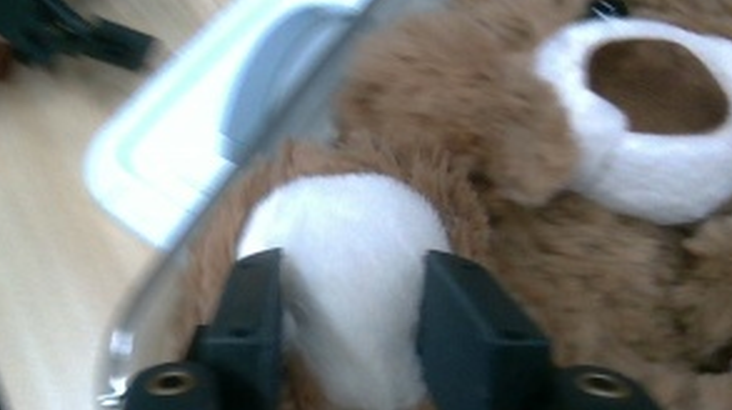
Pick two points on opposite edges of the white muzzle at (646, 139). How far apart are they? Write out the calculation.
Physical size ≈ 4.6 cm
Opposite edges: (628, 213), (674, 26)
Apparent size = √((674 − 628)² + (213 − 26)²) = 193 px
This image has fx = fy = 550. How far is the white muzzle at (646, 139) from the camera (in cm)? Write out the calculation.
Depth = focal length × physical size / apparent size = 550 × 4.6 / 193 = 13.1 cm
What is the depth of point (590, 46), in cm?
13.8
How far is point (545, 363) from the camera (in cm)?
7.2
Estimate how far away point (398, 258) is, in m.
0.098
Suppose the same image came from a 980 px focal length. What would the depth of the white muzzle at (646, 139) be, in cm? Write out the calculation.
Depth = focal length × physical size / apparent size = 980 × 4.6 / 193 = 23.4 cm
